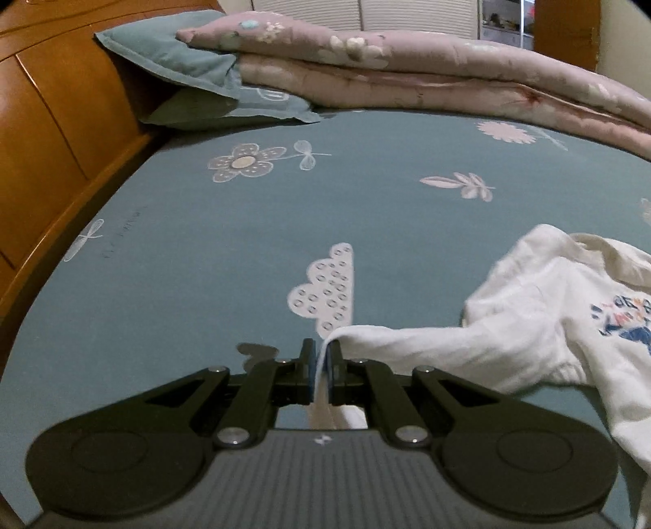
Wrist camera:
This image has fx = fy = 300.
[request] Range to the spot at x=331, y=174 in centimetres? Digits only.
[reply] 48.5
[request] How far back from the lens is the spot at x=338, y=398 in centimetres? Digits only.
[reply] 10.0
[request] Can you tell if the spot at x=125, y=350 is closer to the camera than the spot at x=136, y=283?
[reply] yes
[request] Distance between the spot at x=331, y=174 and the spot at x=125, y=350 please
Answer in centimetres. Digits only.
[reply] 40.5
